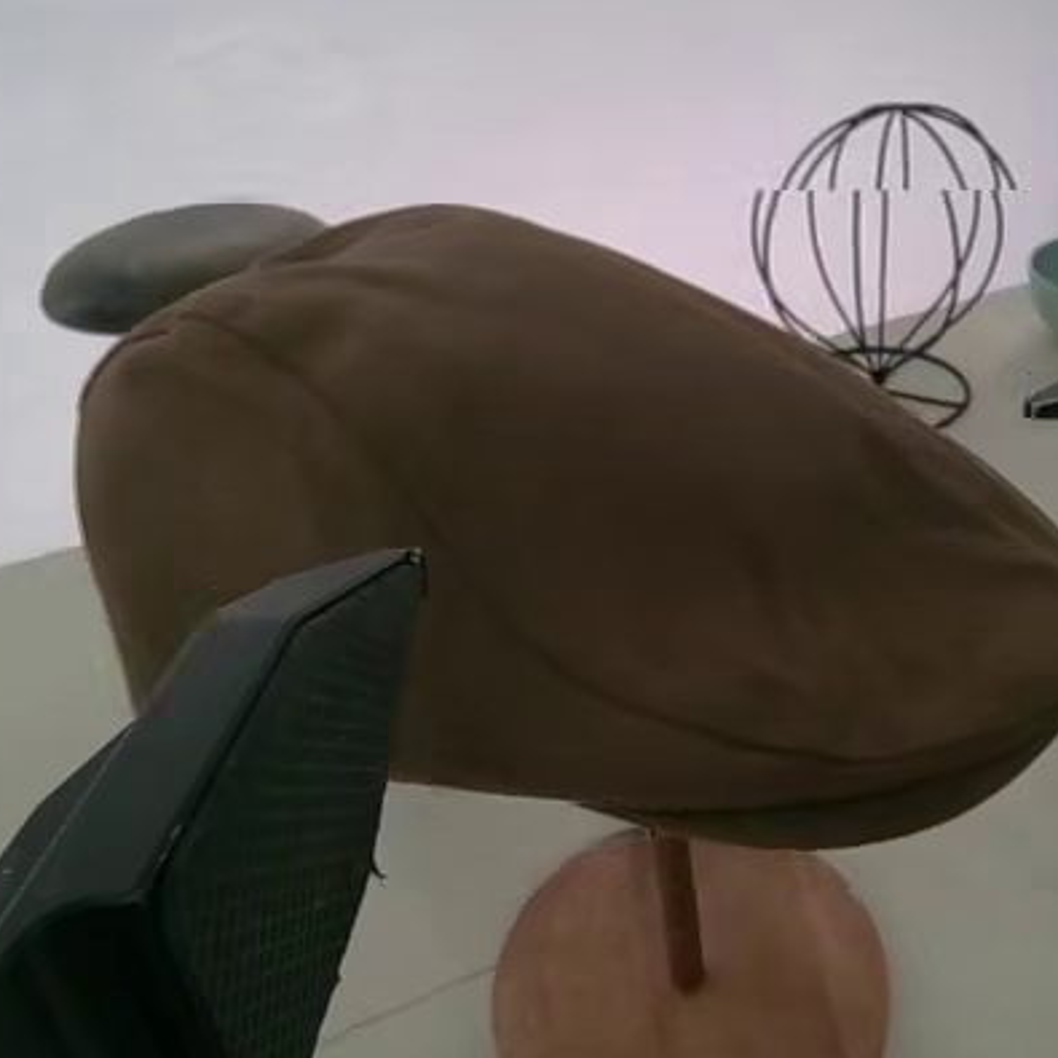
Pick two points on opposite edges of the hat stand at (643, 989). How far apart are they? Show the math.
Actual span: about 13.9 cm
Edges: (494, 989), (890, 989)
Apparent span = 890 - 494 = 396 px
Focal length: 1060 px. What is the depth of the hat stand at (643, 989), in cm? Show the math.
Depth = focal length * actual span / apparent span = 1060 * 13.9 / 396 = 37.2 cm
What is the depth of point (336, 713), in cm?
8.2
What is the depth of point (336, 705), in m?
0.082
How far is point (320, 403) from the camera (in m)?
0.187
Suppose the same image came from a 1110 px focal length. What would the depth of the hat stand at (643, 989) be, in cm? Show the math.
Depth = focal length * actual span / apparent span = 1110 * 13.9 / 396 = 39.0 cm
